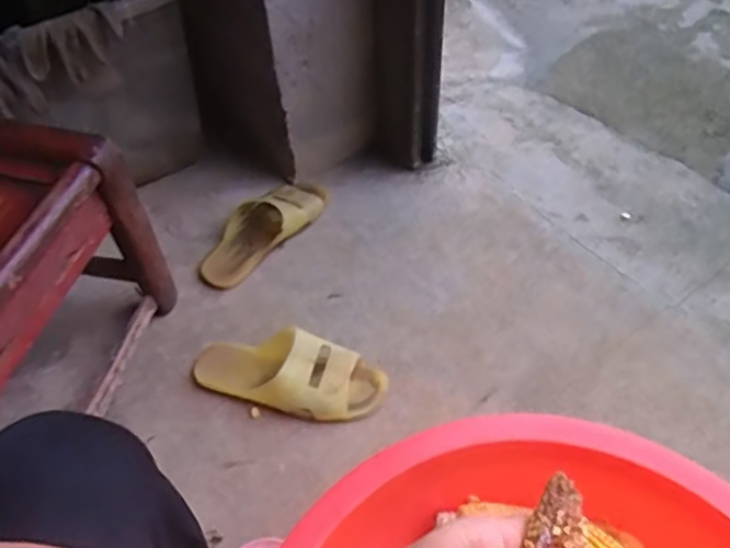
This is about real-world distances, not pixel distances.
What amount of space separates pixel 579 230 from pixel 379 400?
0.431m

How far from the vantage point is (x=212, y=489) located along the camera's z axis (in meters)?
0.777

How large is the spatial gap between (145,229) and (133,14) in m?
0.274

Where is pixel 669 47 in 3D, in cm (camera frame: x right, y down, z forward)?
(65.1, -48.4, 142.1)

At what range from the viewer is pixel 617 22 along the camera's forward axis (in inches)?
58.66

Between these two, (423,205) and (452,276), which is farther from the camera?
(423,205)

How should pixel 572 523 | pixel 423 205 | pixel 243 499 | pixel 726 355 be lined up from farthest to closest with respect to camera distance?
pixel 423 205 → pixel 726 355 → pixel 243 499 → pixel 572 523

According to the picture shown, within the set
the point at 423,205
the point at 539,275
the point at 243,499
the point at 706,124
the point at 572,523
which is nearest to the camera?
the point at 572,523

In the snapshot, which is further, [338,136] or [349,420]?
[338,136]

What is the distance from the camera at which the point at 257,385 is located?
0.822 metres

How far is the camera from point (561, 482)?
0.321 m

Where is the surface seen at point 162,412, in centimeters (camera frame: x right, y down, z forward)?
(-25.5, 17.5, 83.7)

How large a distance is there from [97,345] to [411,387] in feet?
1.415

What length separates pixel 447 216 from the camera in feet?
3.448

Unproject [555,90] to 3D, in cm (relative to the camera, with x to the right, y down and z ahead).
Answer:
(38.0, -36.7, 132.6)

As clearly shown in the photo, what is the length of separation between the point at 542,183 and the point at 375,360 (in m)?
0.443

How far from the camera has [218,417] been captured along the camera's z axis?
83.0 centimetres

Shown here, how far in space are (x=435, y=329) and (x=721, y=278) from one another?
426 mm

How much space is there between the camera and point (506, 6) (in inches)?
60.62

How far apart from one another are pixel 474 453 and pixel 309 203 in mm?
513

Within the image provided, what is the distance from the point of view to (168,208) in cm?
105.5

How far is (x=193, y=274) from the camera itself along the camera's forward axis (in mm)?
985

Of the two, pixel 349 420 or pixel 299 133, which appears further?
pixel 299 133
